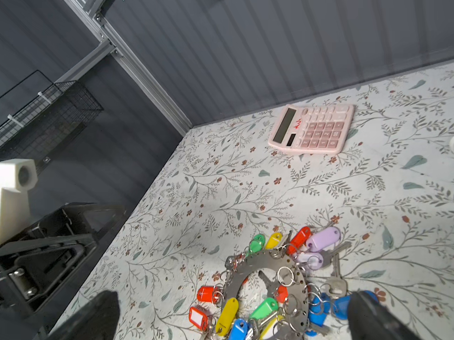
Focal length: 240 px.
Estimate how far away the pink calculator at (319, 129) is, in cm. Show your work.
Actual span ~ 14.6 cm
Edges: (272, 129), (348, 129)
Apparent span = 348 - 272 = 76 px
Depth = focal length * actual span / apparent span = 240 * 14.6 / 76 = 46.1 cm
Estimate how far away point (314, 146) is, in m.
0.440
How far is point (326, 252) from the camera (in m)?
0.327
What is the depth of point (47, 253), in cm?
23.5
